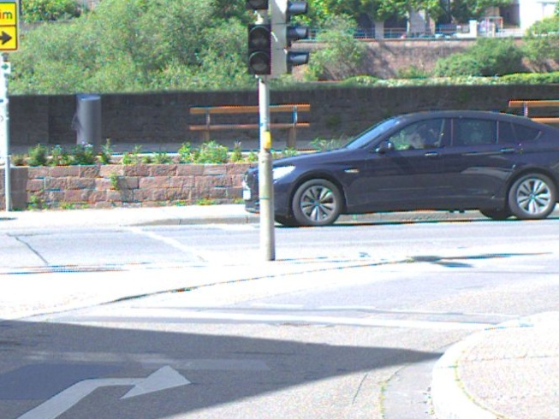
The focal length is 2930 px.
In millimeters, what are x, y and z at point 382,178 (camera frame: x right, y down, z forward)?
(1411, -425, 40436)

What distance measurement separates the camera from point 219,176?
46.0 metres

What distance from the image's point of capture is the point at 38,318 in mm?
24658

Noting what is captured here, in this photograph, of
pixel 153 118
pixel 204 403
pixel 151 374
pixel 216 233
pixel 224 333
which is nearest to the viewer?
pixel 204 403

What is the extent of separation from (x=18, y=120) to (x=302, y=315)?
828 inches

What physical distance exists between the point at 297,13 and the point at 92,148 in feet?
48.0

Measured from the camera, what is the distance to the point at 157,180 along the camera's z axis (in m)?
45.8

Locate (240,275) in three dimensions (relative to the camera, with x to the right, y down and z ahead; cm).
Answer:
(-40, 66, 2952)

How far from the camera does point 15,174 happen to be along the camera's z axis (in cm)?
4542

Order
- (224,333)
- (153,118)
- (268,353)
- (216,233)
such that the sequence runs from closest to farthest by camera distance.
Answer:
(268,353)
(224,333)
(216,233)
(153,118)

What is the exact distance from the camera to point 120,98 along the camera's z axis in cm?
4765

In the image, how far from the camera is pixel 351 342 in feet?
75.1

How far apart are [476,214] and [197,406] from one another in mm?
22038

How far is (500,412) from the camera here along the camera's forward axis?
16025mm

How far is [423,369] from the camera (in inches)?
800

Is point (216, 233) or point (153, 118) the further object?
point (153, 118)

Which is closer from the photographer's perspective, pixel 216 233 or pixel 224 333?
pixel 224 333

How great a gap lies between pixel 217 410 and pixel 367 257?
1436 centimetres

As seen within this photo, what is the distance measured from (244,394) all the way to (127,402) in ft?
2.90

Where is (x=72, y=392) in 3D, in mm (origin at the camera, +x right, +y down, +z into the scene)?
(-1317, 1158, 18600)

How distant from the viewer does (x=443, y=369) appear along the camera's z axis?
66.9 ft

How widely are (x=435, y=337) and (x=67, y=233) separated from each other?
14.2 m
